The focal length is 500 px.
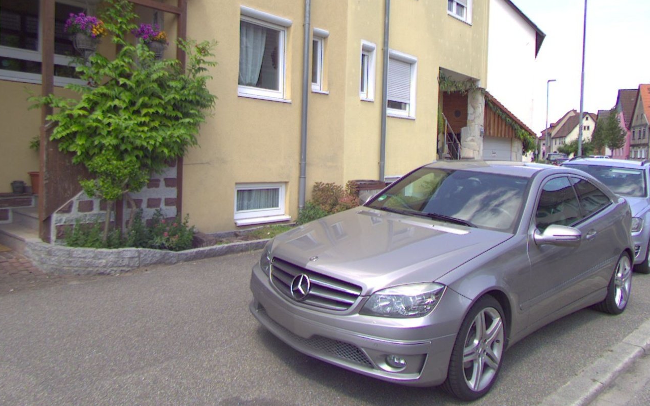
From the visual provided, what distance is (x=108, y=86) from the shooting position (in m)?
5.68

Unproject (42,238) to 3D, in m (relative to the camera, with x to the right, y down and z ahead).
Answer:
(-3.08, 0.38, 5.36)

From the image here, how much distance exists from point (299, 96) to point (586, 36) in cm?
1578

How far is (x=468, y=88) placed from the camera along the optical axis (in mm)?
15409

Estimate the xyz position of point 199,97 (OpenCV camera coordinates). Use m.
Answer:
(-1.53, -1.23, 5.96)

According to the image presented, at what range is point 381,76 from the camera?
34.8 ft

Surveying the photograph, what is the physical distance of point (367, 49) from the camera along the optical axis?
407 inches

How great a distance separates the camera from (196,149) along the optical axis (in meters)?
7.12

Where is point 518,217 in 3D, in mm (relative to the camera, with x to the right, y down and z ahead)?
(1416, 92, 3803)

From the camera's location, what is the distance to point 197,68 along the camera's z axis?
6350mm

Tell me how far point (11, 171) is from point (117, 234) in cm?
224

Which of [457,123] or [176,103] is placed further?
[457,123]

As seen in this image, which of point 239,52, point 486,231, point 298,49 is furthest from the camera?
point 298,49

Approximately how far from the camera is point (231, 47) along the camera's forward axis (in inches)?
293

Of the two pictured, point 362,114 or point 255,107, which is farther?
point 362,114

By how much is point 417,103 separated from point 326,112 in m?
3.39

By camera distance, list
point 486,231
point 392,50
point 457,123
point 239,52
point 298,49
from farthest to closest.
point 457,123 > point 392,50 > point 298,49 > point 239,52 > point 486,231

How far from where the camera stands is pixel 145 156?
19.4ft

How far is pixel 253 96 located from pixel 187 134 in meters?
1.82

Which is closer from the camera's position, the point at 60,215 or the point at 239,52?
the point at 60,215

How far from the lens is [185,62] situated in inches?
244

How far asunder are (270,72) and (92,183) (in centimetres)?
468

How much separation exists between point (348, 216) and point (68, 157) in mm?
3476
